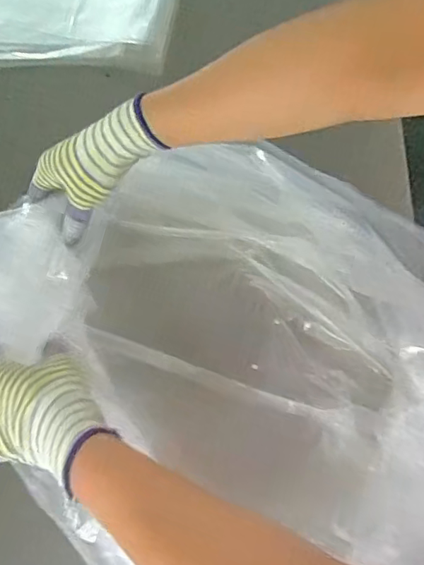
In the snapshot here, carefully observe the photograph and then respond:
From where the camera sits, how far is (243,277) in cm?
57.6

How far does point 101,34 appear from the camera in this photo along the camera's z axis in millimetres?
578

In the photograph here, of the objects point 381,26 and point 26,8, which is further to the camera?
point 26,8

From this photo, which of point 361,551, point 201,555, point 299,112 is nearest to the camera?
point 201,555

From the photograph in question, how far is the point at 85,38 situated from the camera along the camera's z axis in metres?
0.58

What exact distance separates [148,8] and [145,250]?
28.3cm

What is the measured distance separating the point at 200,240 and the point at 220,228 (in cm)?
2.5

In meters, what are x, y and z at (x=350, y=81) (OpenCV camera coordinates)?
(0.086, -0.128, 0.337)

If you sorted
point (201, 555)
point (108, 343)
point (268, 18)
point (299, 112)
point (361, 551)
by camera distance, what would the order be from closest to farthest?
point (201, 555) → point (299, 112) → point (361, 551) → point (108, 343) → point (268, 18)

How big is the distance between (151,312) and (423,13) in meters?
0.38

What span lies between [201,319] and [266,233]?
0.380ft

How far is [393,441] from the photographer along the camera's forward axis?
0.47m

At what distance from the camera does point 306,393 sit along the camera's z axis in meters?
0.56

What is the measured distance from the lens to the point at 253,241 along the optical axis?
1.834ft

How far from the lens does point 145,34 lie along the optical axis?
576 mm

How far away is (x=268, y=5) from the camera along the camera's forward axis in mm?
1001

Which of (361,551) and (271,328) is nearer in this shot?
(361,551)

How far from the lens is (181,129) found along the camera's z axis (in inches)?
15.71

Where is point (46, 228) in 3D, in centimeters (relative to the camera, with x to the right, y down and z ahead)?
(-15.7, -5.3, 48.6)

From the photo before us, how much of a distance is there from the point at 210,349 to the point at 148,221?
0.15 meters

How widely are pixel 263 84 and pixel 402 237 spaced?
0.20 metres

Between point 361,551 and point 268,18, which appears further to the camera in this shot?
point 268,18

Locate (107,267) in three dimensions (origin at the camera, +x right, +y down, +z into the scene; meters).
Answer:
(-0.113, -0.018, 0.561)
